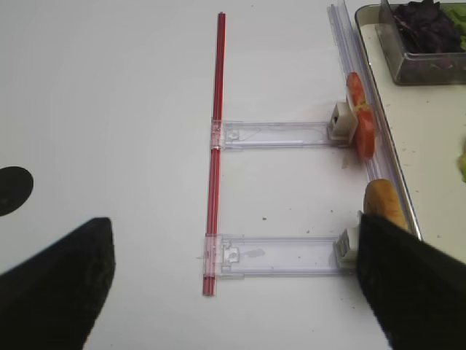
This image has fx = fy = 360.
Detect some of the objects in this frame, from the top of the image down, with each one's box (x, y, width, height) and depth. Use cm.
- clear plastic container: [376, 0, 90, 85], 41.5 cm
- dark purple lettuce: [393, 0, 72, 53], 46.7 cm
- beige tray: [355, 5, 111, 257], 40.3 cm
- red strip: [202, 12, 24, 284], 31.6 cm
- red tomato slice: [347, 72, 19, 35], 35.8 cm
- white plastic block: [329, 101, 29, 43], 36.7 cm
- red tomato slice: [355, 110, 20, 50], 33.4 cm
- clear plastic rail: [211, 121, 138, 28], 40.6 cm
- black round disc: [0, 166, 33, 50], 38.0 cm
- brown bread bun: [363, 179, 45, 52], 25.9 cm

